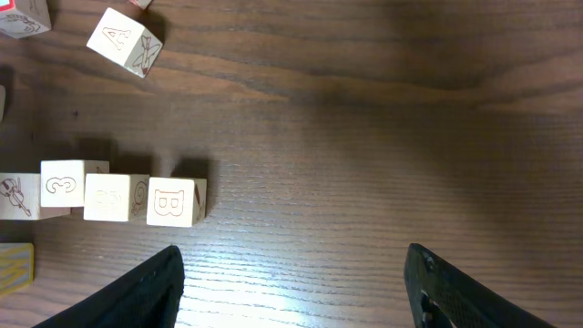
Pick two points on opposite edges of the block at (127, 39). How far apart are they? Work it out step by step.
Physical span ≈ 3.0 cm
Edges: (115, 62), (137, 23)
Apparent span = √((137 − 115)² + (62 − 23)²) = 45 px
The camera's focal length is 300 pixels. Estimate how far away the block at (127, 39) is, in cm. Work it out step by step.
Depth = focal length × physical span / apparent span = 300 × 3.0 / 45 = 20.0 cm
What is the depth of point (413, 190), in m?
0.211
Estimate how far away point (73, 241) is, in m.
0.219
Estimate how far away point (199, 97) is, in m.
0.220
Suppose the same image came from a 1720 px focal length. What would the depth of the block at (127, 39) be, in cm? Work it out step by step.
Depth = focal length × physical span / apparent span = 1720 × 3.0 / 45 = 114.7 cm
